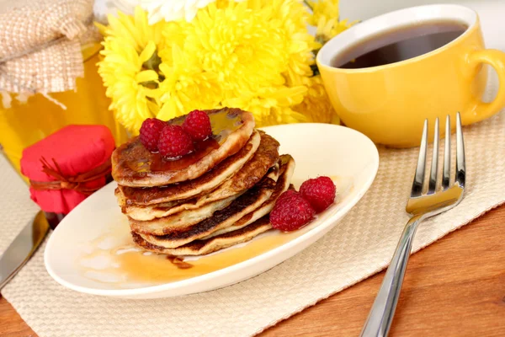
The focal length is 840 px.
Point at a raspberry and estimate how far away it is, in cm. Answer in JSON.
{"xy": [291, 212], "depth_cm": 48.6}
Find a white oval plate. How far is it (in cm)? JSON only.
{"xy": [310, 162], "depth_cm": 57.0}
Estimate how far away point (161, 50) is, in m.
0.604
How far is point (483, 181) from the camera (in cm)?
51.3
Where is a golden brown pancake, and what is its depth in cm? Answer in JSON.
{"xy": [220, 192], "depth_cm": 50.3}
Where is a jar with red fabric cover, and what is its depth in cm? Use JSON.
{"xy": [67, 168], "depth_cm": 58.3}
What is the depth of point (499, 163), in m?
0.528
